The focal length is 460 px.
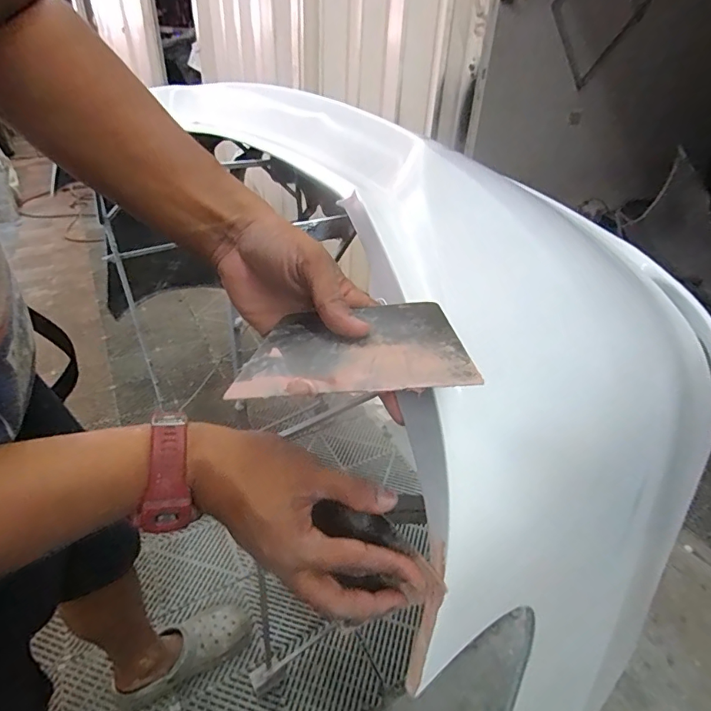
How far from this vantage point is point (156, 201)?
349mm

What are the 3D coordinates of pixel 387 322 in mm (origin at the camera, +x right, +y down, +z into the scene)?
(22, -23, 317)

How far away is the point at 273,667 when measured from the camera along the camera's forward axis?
99.7cm

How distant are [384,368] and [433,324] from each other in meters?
0.058

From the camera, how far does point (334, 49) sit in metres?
2.014

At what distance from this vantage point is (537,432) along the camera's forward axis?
2.111 ft

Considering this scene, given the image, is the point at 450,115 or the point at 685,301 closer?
the point at 685,301

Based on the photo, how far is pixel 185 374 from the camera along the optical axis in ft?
6.160

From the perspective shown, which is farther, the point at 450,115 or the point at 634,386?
the point at 450,115

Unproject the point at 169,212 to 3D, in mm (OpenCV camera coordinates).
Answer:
(-141, -109, 350)

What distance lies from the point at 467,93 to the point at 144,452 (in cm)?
157.0

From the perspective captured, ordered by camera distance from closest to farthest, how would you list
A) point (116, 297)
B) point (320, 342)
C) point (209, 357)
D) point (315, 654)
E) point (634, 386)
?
point (320, 342), point (634, 386), point (315, 654), point (116, 297), point (209, 357)

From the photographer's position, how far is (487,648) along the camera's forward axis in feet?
3.428

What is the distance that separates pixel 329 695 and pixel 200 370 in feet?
4.219

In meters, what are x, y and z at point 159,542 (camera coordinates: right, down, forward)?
(-0.521, 0.497, 1.227)

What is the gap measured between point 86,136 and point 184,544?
1147 mm

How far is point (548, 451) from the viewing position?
627mm

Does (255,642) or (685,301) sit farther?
(255,642)

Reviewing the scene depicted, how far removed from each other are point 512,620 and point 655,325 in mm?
897

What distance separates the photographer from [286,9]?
2.170 meters

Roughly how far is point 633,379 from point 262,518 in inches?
18.06

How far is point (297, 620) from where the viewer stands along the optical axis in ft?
3.547

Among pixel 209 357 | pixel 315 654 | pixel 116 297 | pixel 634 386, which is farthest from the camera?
pixel 209 357
